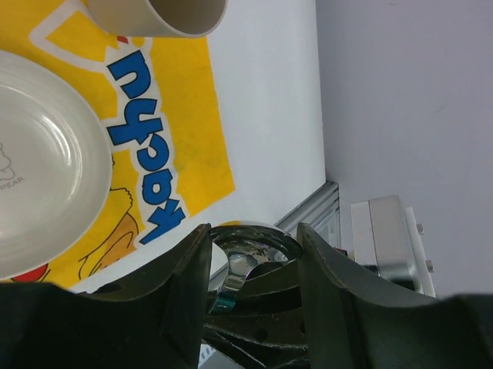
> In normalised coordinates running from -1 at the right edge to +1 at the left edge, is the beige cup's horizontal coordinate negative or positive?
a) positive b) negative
a) positive
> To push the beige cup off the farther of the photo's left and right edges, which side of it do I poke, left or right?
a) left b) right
a) left
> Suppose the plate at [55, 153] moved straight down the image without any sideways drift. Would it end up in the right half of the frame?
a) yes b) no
b) no
